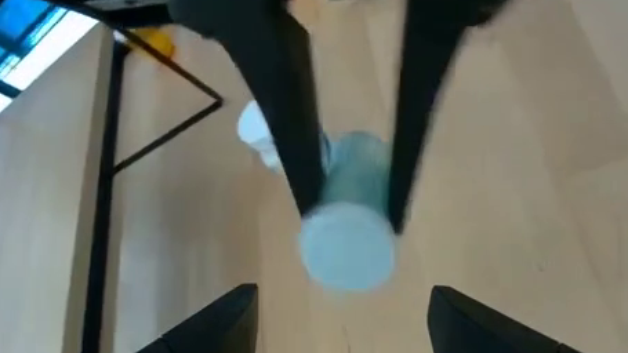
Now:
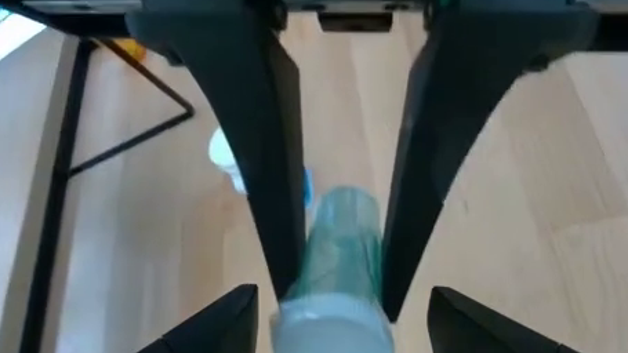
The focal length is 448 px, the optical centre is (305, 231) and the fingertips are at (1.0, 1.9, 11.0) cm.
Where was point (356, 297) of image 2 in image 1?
[366, 206]
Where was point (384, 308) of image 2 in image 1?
[389, 217]
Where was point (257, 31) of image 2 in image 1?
[269, 3]
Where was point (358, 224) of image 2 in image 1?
[370, 159]
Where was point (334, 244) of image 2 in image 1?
[349, 172]
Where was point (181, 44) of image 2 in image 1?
[211, 20]
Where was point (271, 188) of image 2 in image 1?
[294, 131]
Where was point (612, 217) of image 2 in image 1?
[625, 158]
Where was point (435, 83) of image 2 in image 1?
[413, 20]
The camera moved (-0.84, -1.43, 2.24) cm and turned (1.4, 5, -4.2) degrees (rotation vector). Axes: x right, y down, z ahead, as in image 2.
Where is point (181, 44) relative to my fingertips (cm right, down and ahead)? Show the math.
Match in image 1: (211, 20)
Lens distortion: too large to triangulate
Estimated depth: about 9.3 cm
Right of the camera = (x - centre x) * depth / focal length = (181 - 305) * 9.3 / 448 = -2.6 cm
Down from the camera = (y - centre y) * depth / focal length = (44 - 231) * 9.3 / 448 = -3.9 cm
Offset = (right, down, depth) - fingertips = (-2.6, -3.9, 9.3) - (1.0, 1.9, 11.0) = (-3.6, -5.8, -1.7) cm
Is that point where the fingertips would close? no
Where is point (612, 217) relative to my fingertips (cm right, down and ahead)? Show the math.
Match in image 1: (625, 158)
Lens distortion: small
With the camera's turn undone = (625, 158) rotated by (-1.4, -5, 4.2) degrees = (572, 194)
Parallax in x = 572 - 612 = -40 px
Pixels from centre = 572 - 305 = 267 px
Depth = (focal length * move right - pixels from centre * move ahead) / parallax = (448 * (-0.84) - 267 * 2.24) / (-40) = (-376.32 - 598.08) / (-40) = -974.4 / (-40) = 24.4 cm
Right of the camera: about 16.9 cm
Down from the camera: about -0.8 cm
Offset = (right, down, depth) - fingertips = (16.9, -0.8, 24.4) - (1.0, 1.9, 11.0) = (15.9, -2.7, 13.4) cm
Is that point where the fingertips would close? no
